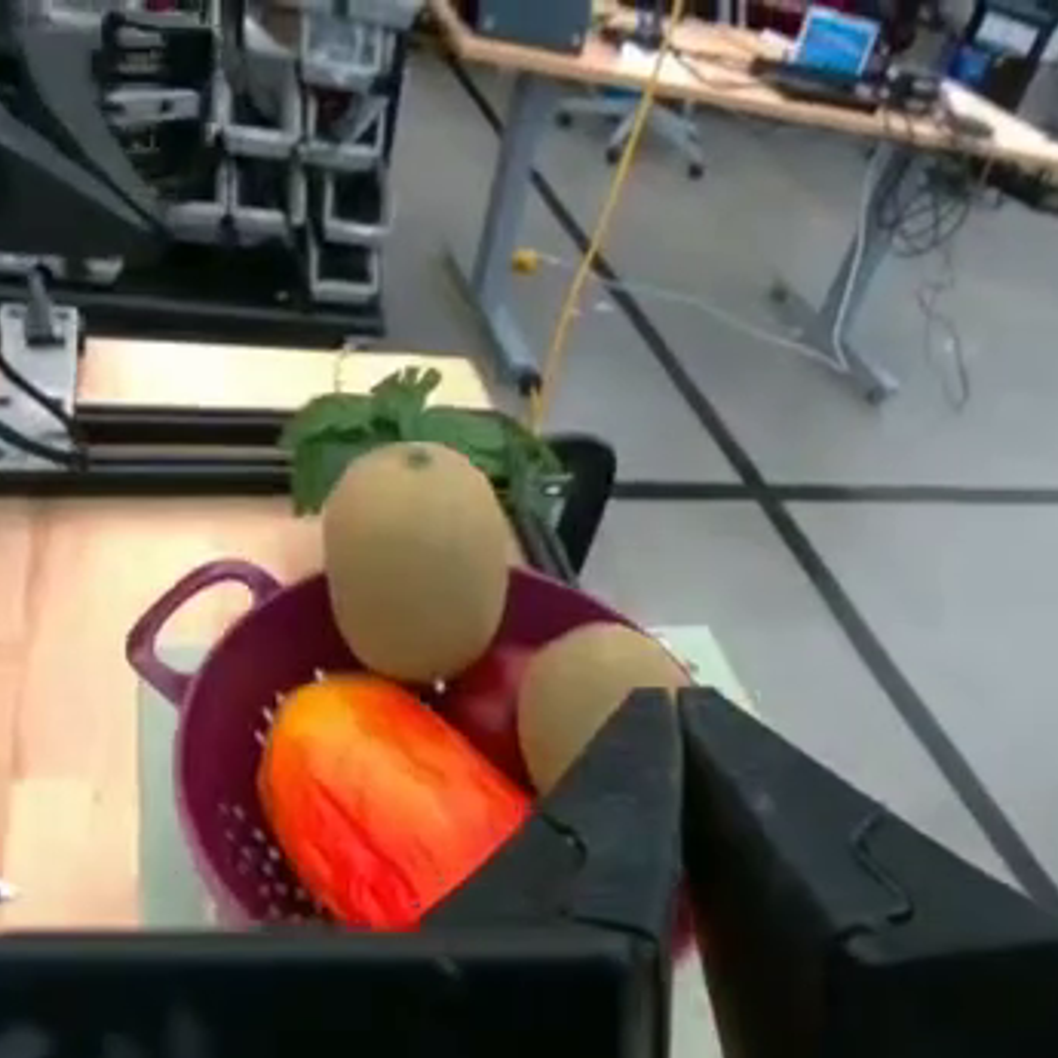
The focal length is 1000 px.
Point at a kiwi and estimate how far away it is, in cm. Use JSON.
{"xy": [605, 660], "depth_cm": 26.4}
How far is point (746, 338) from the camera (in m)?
3.128
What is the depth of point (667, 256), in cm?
348.5
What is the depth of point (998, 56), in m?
4.748
